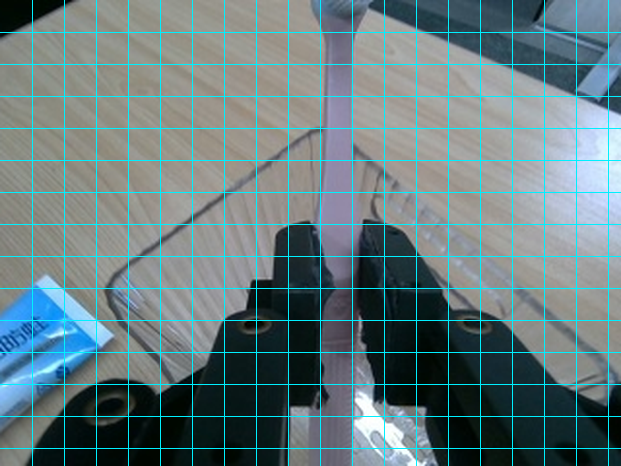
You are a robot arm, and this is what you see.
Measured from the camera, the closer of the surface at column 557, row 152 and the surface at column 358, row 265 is the surface at column 358, row 265.
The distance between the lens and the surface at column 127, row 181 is 284 mm.
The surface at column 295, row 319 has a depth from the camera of 77 mm.
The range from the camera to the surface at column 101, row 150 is 300 mm.
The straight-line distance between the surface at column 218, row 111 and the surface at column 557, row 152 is 241 mm.
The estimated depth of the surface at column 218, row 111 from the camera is 317 mm.
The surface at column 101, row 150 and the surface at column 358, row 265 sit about 269 mm from each other.
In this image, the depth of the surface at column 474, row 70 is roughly 332 mm.
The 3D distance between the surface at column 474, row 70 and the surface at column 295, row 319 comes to 320 mm.
